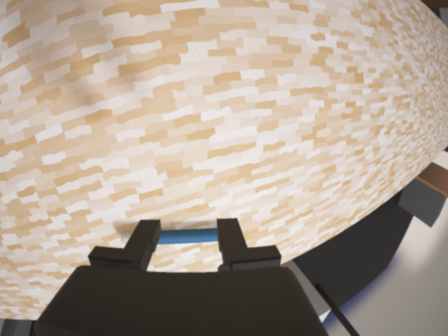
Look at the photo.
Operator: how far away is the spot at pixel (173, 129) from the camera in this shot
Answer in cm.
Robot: 19.3
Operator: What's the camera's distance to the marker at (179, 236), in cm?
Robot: 22.7
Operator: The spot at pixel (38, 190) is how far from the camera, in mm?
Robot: 161
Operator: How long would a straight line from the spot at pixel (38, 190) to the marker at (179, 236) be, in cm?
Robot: 16.4
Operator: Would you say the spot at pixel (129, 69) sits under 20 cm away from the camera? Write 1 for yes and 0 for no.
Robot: 1
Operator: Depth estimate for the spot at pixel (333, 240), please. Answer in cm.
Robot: 194.1
